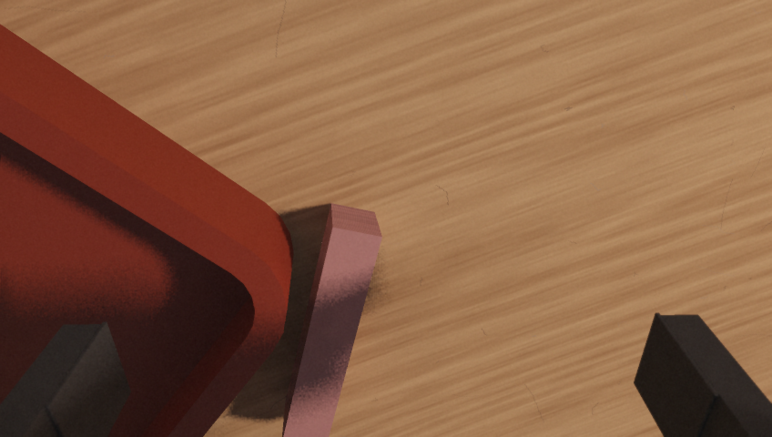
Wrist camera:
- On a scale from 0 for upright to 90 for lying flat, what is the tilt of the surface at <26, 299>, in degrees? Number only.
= 90
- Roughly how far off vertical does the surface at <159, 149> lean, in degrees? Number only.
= 0
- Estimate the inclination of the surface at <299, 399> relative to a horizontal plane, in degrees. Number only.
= 0
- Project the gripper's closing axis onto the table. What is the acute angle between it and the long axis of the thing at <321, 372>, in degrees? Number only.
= 75
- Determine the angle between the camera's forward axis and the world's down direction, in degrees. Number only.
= 21
